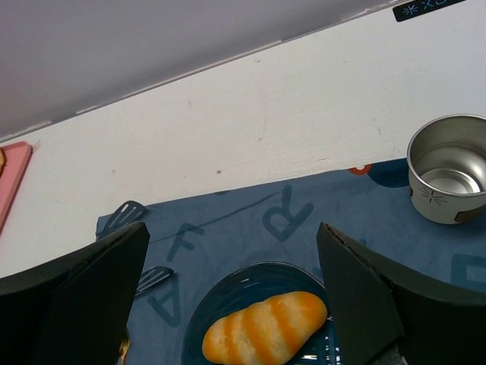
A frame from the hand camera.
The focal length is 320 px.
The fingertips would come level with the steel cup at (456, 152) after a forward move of 0.141 m.
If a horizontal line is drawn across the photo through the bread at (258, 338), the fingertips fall above it.
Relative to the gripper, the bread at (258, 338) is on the right.
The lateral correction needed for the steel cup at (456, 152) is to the right.
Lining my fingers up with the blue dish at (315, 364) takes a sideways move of 0.072 m right.
